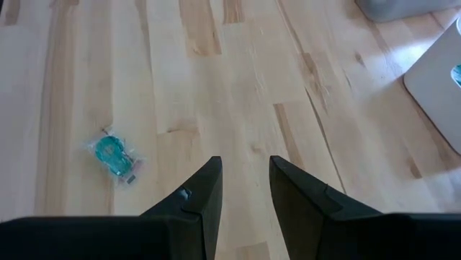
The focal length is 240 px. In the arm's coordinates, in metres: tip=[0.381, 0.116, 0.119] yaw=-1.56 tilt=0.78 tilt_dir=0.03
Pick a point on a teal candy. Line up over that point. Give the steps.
Teal candy: pixel (112, 153)
Spot straight below the gripper: (243, 202)
Error right in the image ≈ -0.128 m
Error up in the image ≈ 0.042 m
Image right, in the arm's axes = (cos(yaw), sin(yaw)) = (cos(-1.56), sin(-1.56)) = (0.011, -1.000)
Image up, in the arm's axes = (-sin(yaw), cos(yaw)) = (1.000, 0.011)
Move = error right × image right + error up × image up = -0.128 × (0.011, -1.000) + 0.042 × (1.000, 0.011) = (0.041, 0.128) m
New position = tip + move = (0.381, 0.116) + (0.041, 0.128) = (0.422, 0.244) m
Distance to move = √(0.041² + 0.128²) = 0.134 m
Lined up to begin with (within 0.02 m)? 0.134 ≥ 0.02, so no
